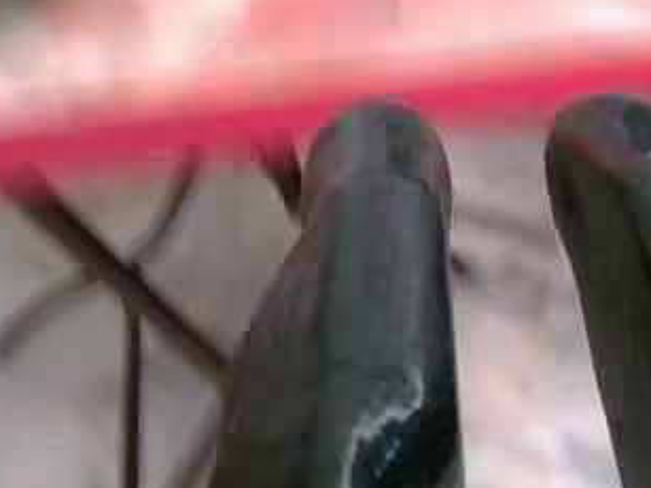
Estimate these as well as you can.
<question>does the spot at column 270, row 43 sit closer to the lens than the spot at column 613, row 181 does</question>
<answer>Nope</answer>
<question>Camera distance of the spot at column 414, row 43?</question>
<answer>Approximately 0.214 m</answer>
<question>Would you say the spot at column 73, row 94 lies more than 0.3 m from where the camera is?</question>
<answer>Nope</answer>
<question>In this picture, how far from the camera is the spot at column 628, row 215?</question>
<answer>Approximately 0.071 m</answer>
